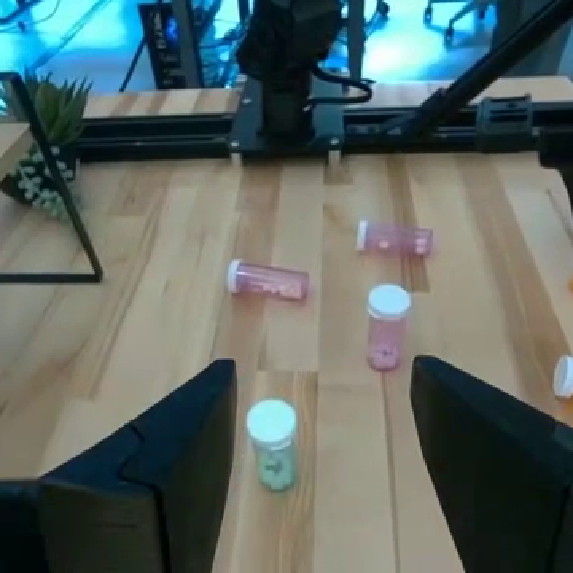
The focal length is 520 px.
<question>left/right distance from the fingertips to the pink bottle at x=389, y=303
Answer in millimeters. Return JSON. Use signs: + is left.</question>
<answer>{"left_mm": -60}</answer>
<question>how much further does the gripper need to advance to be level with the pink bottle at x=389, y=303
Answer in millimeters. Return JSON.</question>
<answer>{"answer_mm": 205}</answer>
